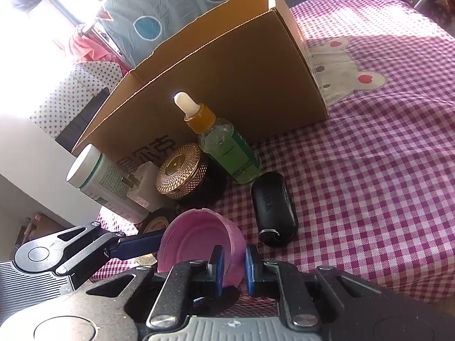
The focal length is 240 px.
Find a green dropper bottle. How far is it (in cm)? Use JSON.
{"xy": [219, 138], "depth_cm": 17.5}
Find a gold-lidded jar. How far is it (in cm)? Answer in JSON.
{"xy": [188, 177], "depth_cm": 19.1}
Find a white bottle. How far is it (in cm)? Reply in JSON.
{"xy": [98, 177], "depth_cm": 22.1}
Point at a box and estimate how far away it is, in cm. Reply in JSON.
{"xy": [241, 59], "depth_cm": 15.5}
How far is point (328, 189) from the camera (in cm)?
16.1
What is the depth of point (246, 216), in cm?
19.0
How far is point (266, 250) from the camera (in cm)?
16.4
